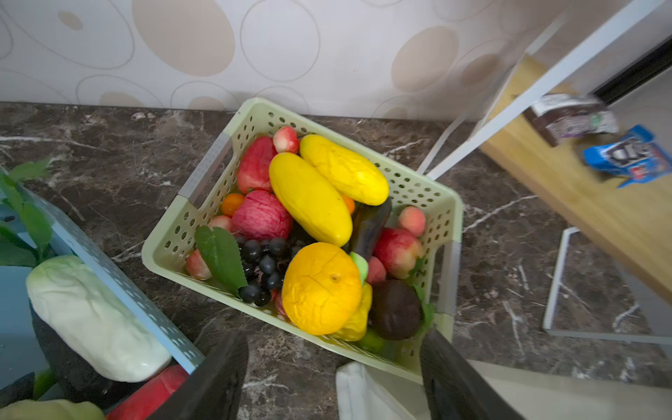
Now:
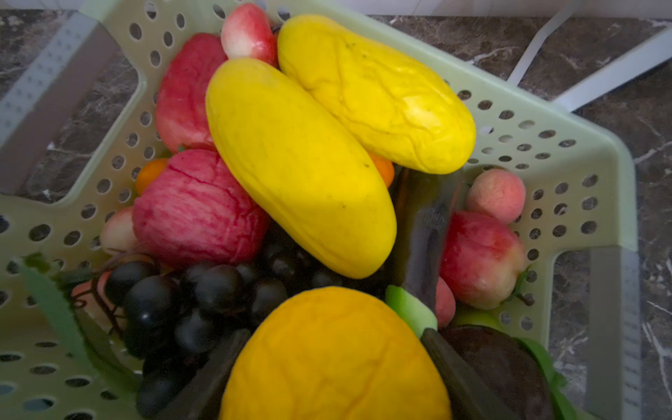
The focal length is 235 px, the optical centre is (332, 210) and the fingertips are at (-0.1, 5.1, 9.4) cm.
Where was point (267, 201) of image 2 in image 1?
[297, 212]
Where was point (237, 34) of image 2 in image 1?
[281, 138]
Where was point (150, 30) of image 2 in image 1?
[243, 135]
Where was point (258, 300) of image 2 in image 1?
[292, 252]
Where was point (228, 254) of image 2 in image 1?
[276, 237]
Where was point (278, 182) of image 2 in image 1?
[303, 204]
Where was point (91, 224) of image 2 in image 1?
[203, 222]
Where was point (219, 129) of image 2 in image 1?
[279, 182]
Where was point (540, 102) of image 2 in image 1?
[419, 175]
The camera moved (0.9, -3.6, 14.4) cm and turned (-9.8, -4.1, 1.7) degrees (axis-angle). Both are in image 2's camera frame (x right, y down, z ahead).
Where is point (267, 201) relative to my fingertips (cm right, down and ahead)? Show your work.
Match in image 1: (297, 212)
Lens distortion: small
With the camera's turn undone = (297, 212) rotated by (9.8, 4.1, -1.7) degrees = (313, 172)
Shift in x = 313 - 267 = 46 px
Pixels from centre = 313 - 332 = -19 px
Depth = (focal length · move right - pixels from centre · move ahead) / shift = (235 · 0.9 - (-19) · 14.4) / 46 = (211.5 - (-273.6)) / 46 = 485.1 / 46 = 10.5 cm
Right of the camera = (x - centre x) · depth / focal length = (267 - 332) · 10.5 / 235 = -2.9 cm
Down from the camera = (y - centre y) · depth / focal length = (201 - 210) · 10.5 / 235 = -0.4 cm
Offset = (right, down, depth) - fingertips = (-2.9, -0.4, 10.5) - (-0.1, 5.1, 9.4) = (-2.8, -5.5, 1.1) cm
Between the fingers? no
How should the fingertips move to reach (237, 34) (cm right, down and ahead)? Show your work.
Match in image 1: (281, 138)
Lens distortion: small
With the camera's turn undone = (281, 138) rotated by (9.8, 4.1, -1.7) degrees = (293, 94)
Shift in y = 94 - 34 = 60 px
Pixels from centre = 94 - 210 = -116 px
Depth = (focal length · move down - pixels from centre · move ahead) / shift = (235 · (-3.6) - (-116) · 14.4) / 60 = (-846 - (-1670.4)) / 60 = 824.4 / 60 = 13.7 cm
Right of the camera ≈ -5.6 cm
Down from the camera ≈ -9.6 cm
Offset = (right, down, depth) - fingertips = (-5.6, -9.6, 13.7) - (-0.1, 5.1, 9.4) = (-5.5, -14.7, 4.3) cm
Between the fingers? no
